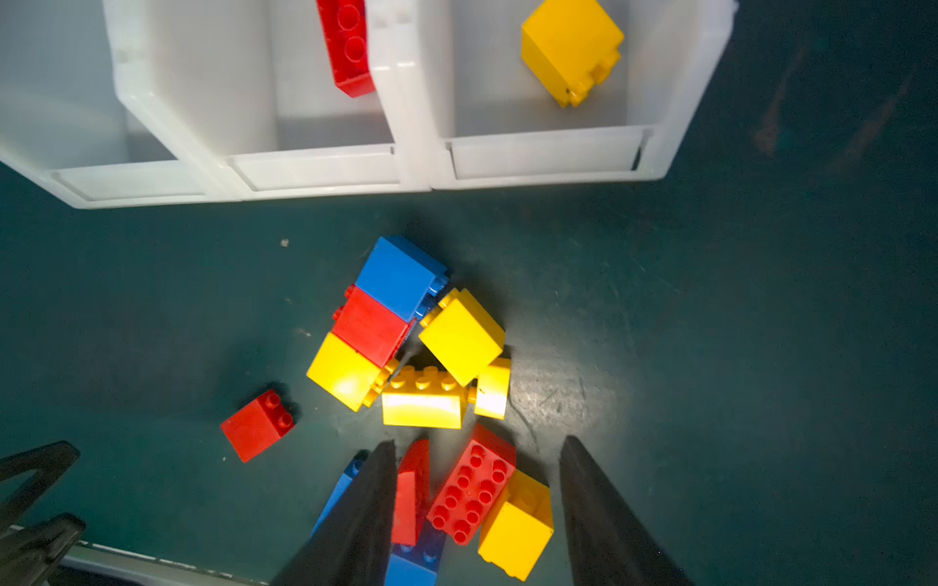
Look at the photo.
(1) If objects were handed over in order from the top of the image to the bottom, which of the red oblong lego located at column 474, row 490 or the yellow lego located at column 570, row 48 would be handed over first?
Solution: the yellow lego
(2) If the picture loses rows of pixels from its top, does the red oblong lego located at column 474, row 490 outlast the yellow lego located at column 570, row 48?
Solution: yes
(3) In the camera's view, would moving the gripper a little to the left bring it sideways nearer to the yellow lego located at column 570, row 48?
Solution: no
